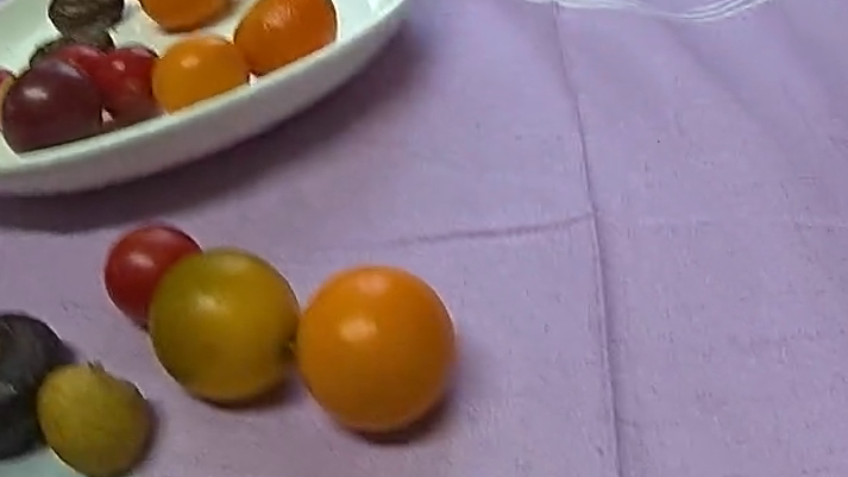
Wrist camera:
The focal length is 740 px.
The width across the orange at (x=372, y=334) works out to 1.4 in.
Along the camera's viewing axis, the orange at (x=372, y=334) is 6.3 in out.
The red tomato at (x=142, y=253) appears at a camera distance of 7.9 in.
